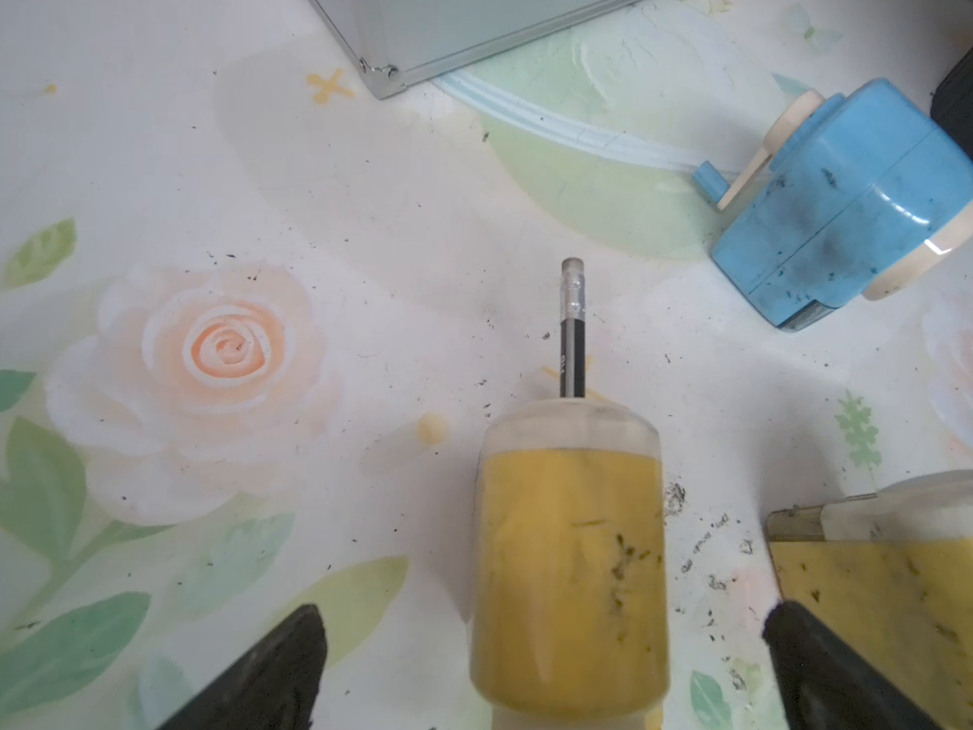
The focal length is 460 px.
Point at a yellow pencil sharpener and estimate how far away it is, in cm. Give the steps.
Position in the image: (568, 579)
Endpoints: (475, 596), (665, 596)
Span in the image = 665 - 475 = 190 px
Actual span: about 4.2 cm
Depth = focal length * actual span / span in the image = 460 * 4.2 / 190 = 10.2 cm
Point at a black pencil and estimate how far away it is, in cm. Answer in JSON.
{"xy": [572, 333], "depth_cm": 13.6}
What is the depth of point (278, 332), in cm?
18.4
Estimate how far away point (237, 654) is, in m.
0.15
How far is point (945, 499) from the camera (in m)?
0.13
